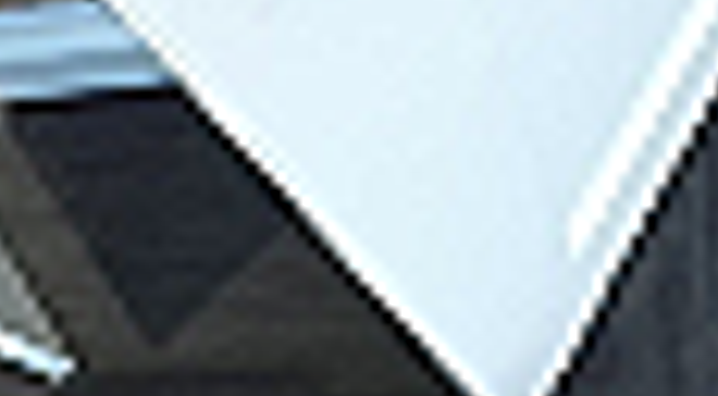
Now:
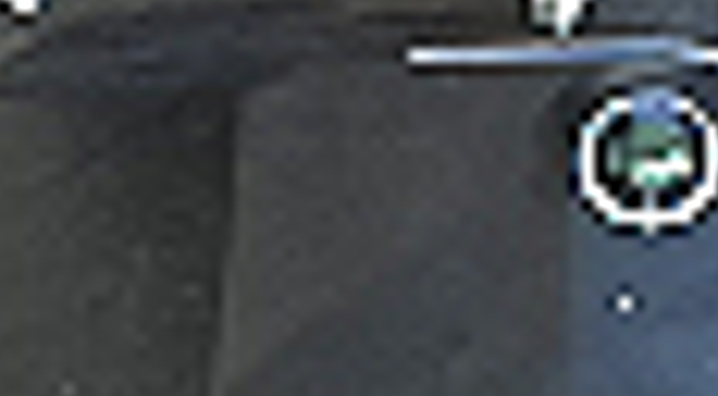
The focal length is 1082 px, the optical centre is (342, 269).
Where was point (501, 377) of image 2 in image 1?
out of view
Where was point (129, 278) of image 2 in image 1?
out of view
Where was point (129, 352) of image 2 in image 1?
out of view
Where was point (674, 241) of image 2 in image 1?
out of view
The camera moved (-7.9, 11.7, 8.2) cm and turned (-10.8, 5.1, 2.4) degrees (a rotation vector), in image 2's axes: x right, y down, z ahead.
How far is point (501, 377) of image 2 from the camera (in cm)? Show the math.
Match in image 1: out of view, so can't triangulate
Estimated depth ≈ 42.3 cm
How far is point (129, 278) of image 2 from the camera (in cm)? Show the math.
Match in image 1: out of view, so can't triangulate
Estimated depth ≈ 51.4 cm
